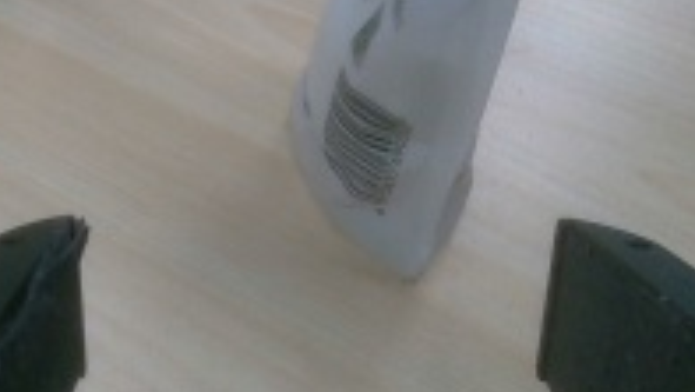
Where along the depth axis is the pouch near 421,22, counting from the camera? Report lengths in inches.

6.3 in

What's the camera depth reading for the surface at 149,12? Report lengths in inches.

10.7 in

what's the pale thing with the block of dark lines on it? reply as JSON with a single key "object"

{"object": "bag"}

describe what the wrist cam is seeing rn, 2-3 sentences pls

A whitish bag with a dark-lined patch on its side is on a pale wood-grain surface, with its top cut off by the upper edge of the image. Two dark gripper fingers show at the lower left and lower right, with nothing held between them. The image is fairly blurry.

Hey, which is nearer the camera, the surface at 661,157 or the surface at 365,277?

The surface at 365,277

